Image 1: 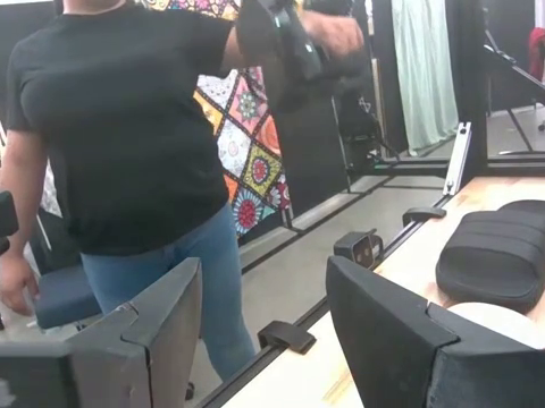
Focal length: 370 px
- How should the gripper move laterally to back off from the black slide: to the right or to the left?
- left
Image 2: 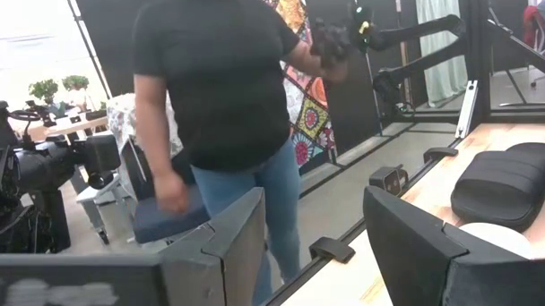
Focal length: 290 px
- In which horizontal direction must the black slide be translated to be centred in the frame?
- left
